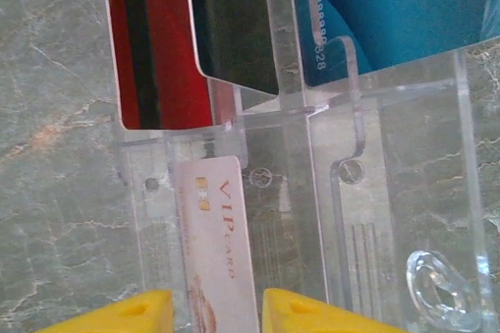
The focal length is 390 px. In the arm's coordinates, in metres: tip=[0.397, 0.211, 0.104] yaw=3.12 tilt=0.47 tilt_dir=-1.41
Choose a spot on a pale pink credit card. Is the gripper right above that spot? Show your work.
Pale pink credit card: at (208, 185)
Going straight down, the gripper lands at: (234, 238)
Error right in the picture ≈ -0.006 m
Error up in the picture ≈ 0.028 m
Picture right, in the arm's axes = (cos(yaw), sin(yaw)) = (cos(3.12), sin(3.12)) = (-1.000, 0.022)
Picture up, in the arm's axes = (-sin(yaw), cos(yaw)) = (-0.022, -1.000)
Move = error right × picture right + error up × picture up = -0.006 × (-1.000, 0.022) + 0.028 × (-0.022, -1.000) = (0.005, -0.028) m
Goal = tip + move = (0.397, 0.211) + (0.005, -0.028) = (0.402, 0.183) m
Distance to move = √(0.005² + (-0.028)²) = 0.028 m
Lined up (within 0.02 m)? 0.028 ≥ 0.02, so no
